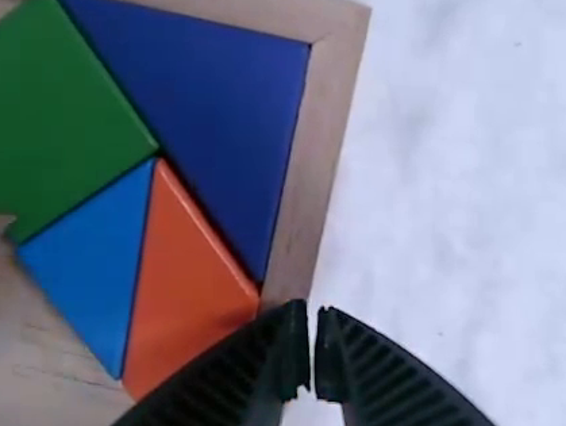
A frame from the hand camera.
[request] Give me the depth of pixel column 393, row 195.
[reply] 5.0 inches
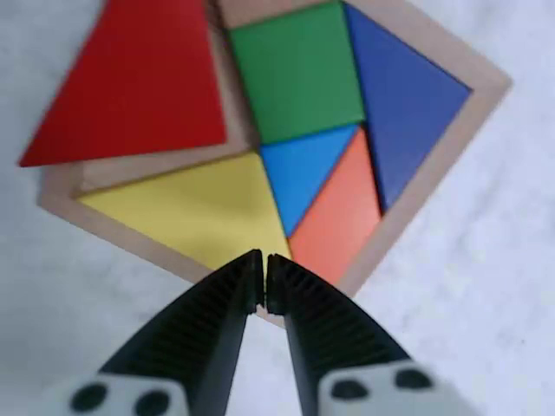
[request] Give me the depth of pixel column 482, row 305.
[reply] 6.2 inches
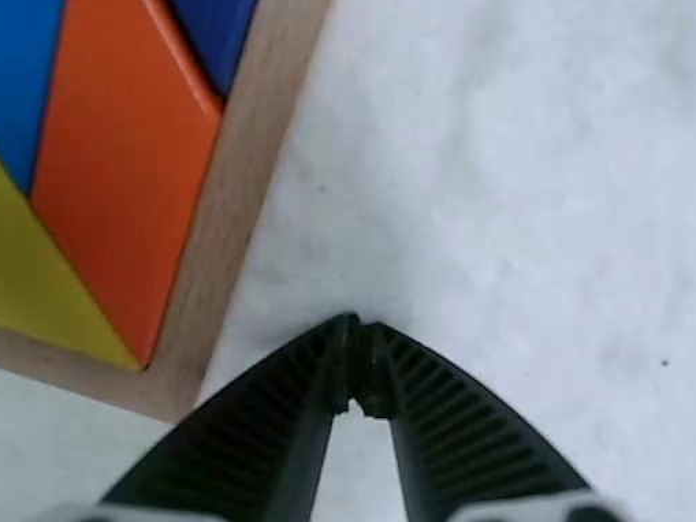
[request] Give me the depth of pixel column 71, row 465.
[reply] 5.3 inches
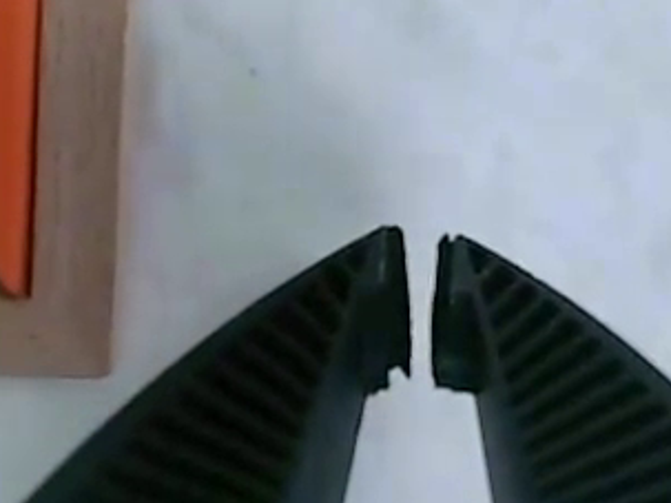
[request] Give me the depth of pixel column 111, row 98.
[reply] 5.1 inches
